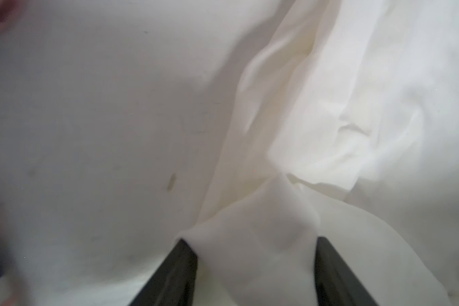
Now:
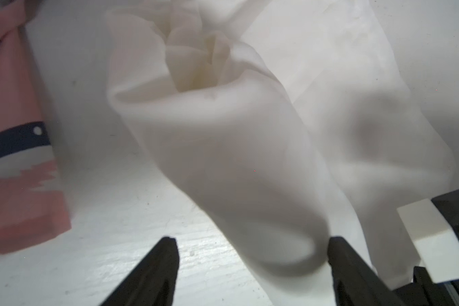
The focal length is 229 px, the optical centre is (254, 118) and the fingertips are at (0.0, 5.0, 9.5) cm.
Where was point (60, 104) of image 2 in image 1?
[14, 209]
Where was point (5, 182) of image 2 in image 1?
out of view
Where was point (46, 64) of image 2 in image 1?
out of view
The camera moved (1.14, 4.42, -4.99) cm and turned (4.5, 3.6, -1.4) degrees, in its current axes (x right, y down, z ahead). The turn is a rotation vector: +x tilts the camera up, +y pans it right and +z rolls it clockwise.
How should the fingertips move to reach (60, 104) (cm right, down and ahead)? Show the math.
Same point in image 1: (14, 209)
Lens distortion: small
Without the rotation = (14, 209) rotated by (-4.5, -3.6, 1.4) degrees = (-31, 232)
Shift in y = 232 - 104 = 128 px
Pixels from centre = 232 - 118 = 114 px
Depth = (focal length * move down - pixels from centre * move ahead) / shift = (229 * 4.42 - 114 * (-4.99)) / 128 = (1012.18 - (-568.86)) / 128 = 1581.04 / 128 = 12.4 cm
Right of the camera = (x - centre x) * depth / focal length = (60 - 254) * 12.4 / 229 = -10.5 cm
Down from the camera = (y - centre y) * depth / focal length = (104 - 118) * 12.4 / 229 = -0.8 cm
From the fingertips = (right, down, depth) - fingertips = (-10.5, -0.8, 12.4) - (0.0, 5.0, 9.5) = (-10.5, -5.8, 2.9) cm
Is that point where the fingertips would close? no
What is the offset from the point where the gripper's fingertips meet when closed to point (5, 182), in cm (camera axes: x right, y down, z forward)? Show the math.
Same point in image 1: out of view, so can't triangulate
Depth: about 10.6 cm
Right of the camera: about -11.6 cm
Down from the camera: about 2.8 cm
From the fingertips = (right, down, depth) - fingertips = (-11.6, 2.8, 10.6) - (0.0, 5.0, 9.5) = (-11.6, -2.2, 1.1) cm
Is that point where the fingertips would close? no
